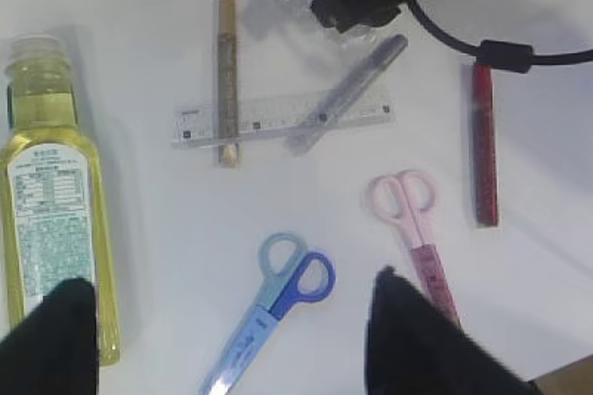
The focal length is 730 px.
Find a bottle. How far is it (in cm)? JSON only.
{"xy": [53, 225], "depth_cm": 40.5}
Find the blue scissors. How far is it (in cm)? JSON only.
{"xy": [281, 293], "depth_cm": 47.9}
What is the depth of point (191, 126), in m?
0.503
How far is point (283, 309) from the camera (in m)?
0.474
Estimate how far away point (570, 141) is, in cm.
56.7
